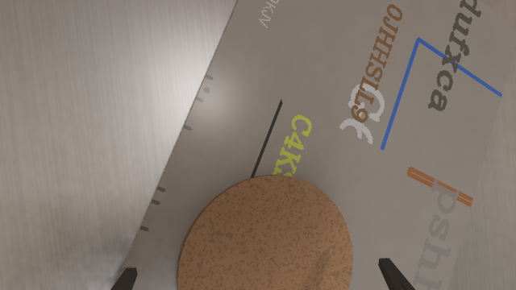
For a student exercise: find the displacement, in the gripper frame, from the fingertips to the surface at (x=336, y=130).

right 4.8 cm, up 3.9 cm, forward 6.7 cm

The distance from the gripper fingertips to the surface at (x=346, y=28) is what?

approx. 14.4 cm

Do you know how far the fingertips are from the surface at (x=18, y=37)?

approx. 14.6 cm

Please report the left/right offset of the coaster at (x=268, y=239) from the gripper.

right 0.6 cm

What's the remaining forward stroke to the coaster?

approx. 2.5 cm

